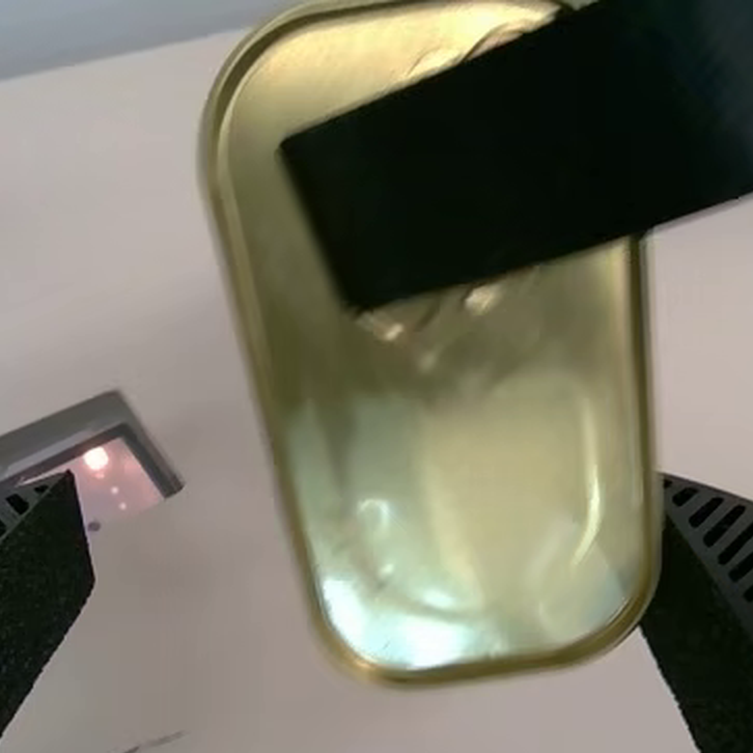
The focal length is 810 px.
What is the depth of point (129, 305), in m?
0.316
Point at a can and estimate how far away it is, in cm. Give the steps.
Position in the image: (463, 455)
Edge pixels: (251, 376), (643, 288)
Size in pixels = √((643 − 251)² + (376 − 288)²) = 402 px
Physical size ≈ 5.2 cm
Depth = focal length × physical size / size in pixels = 810 × 5.2 / 402 = 10.5 cm
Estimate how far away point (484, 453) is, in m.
0.108
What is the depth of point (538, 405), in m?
0.106
